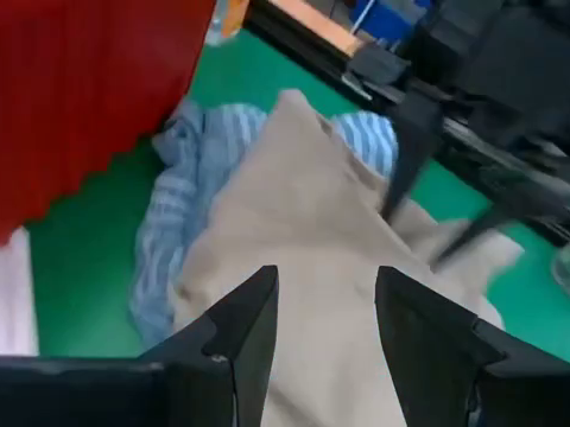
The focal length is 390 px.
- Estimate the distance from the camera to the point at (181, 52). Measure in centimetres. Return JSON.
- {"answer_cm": 31.6}
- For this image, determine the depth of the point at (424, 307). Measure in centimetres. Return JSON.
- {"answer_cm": 7.7}
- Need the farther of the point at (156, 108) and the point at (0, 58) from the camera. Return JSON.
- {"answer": "point at (156, 108)"}
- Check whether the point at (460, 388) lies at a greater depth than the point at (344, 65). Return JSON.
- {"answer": false}
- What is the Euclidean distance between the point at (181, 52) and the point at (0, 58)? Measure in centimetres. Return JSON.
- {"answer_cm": 17.2}
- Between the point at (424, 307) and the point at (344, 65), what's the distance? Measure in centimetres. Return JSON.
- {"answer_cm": 54.9}
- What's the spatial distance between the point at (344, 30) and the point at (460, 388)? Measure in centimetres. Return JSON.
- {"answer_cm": 68.2}
